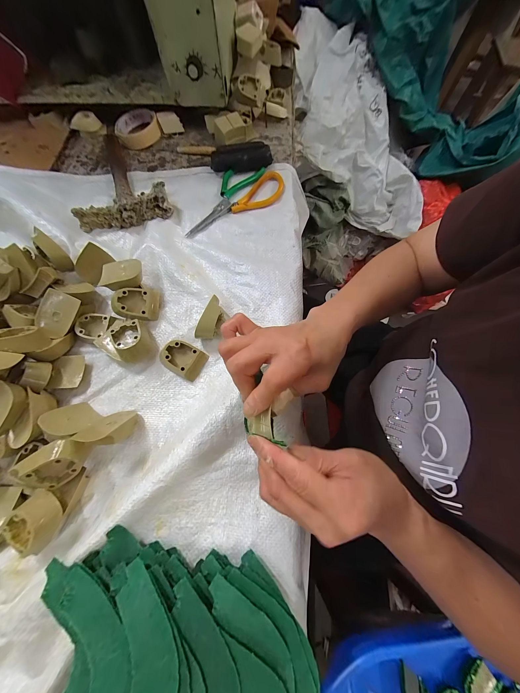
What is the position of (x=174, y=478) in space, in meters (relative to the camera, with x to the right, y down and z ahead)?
(-0.086, 0.133, 0.235)

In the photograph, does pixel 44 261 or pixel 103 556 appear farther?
pixel 44 261

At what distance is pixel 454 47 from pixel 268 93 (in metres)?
1.29

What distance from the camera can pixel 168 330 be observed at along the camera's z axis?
0.32m

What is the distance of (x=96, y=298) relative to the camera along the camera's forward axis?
34.0 centimetres

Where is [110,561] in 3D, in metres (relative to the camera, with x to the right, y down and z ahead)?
(-0.136, 0.196, 0.214)

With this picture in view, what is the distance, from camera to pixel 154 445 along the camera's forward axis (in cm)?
26.6

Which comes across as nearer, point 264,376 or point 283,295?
point 264,376

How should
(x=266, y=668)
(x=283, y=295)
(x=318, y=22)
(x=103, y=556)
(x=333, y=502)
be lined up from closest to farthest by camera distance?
(x=333, y=502) → (x=266, y=668) → (x=103, y=556) → (x=283, y=295) → (x=318, y=22)

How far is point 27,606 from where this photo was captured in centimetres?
20.4

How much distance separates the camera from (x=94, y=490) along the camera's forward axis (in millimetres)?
253

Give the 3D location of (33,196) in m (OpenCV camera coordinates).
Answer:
(-0.375, -0.249, 0.388)

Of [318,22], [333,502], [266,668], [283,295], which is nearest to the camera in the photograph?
[333,502]

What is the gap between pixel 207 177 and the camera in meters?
0.42

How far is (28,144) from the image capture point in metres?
0.47

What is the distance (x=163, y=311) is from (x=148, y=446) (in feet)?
0.57

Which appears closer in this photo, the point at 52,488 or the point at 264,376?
the point at 264,376

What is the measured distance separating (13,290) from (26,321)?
0.179ft

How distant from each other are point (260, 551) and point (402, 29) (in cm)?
157.2

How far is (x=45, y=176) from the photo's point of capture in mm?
417

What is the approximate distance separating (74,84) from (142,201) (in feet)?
1.12

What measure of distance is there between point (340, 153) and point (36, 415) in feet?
3.60

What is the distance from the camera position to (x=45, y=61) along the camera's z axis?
44.0cm
